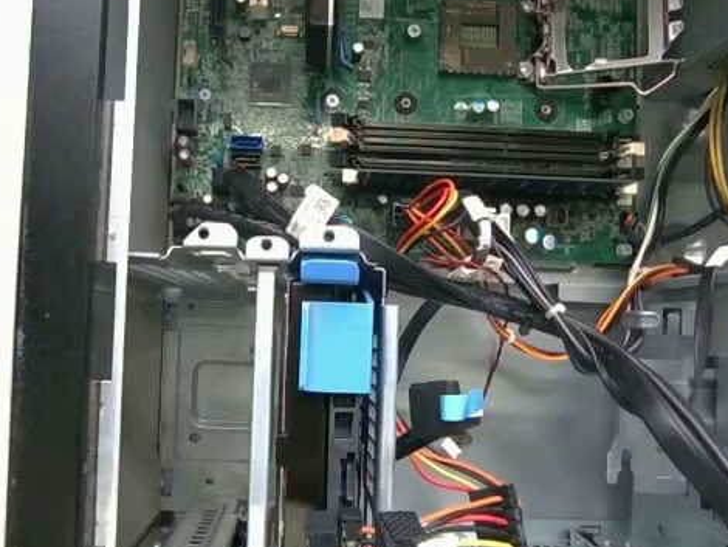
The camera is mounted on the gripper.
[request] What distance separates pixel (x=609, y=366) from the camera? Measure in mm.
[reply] approximately 260 millimetres
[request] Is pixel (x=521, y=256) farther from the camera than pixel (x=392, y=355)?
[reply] yep
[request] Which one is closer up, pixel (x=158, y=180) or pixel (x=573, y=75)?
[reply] pixel (x=158, y=180)
